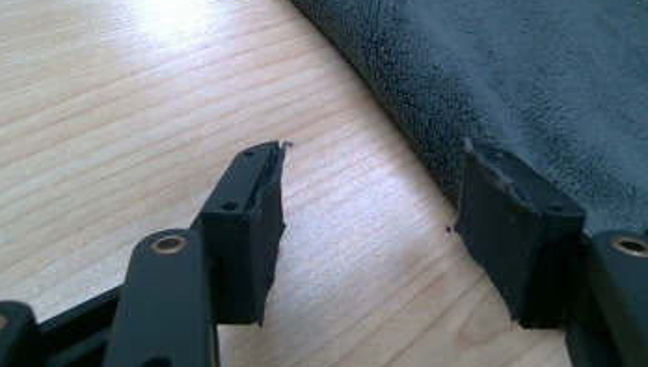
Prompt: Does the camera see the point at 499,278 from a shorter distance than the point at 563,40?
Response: yes

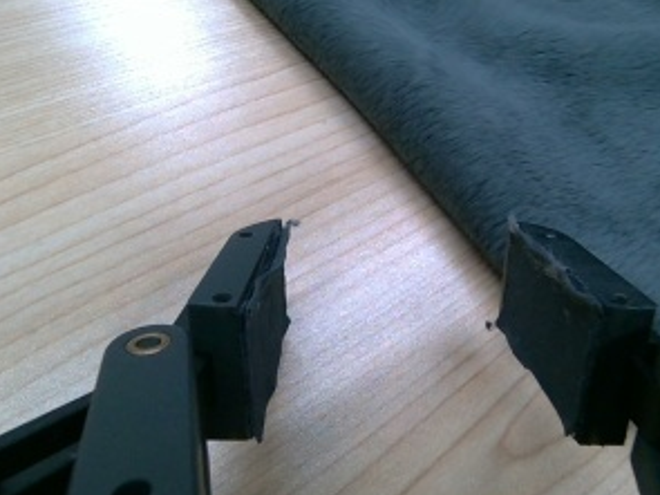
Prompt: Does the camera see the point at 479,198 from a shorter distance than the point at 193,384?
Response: no

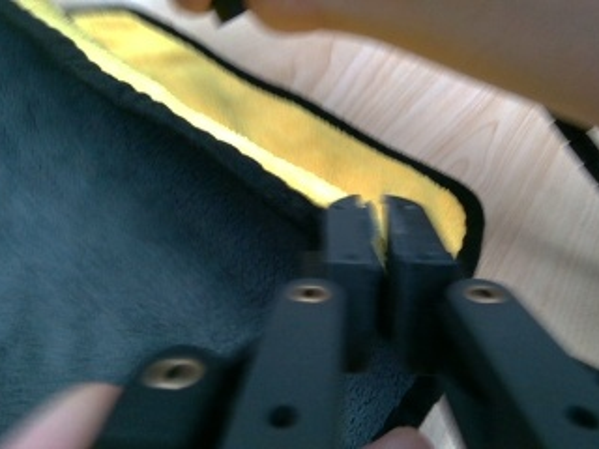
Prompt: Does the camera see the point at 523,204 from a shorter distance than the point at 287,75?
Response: yes

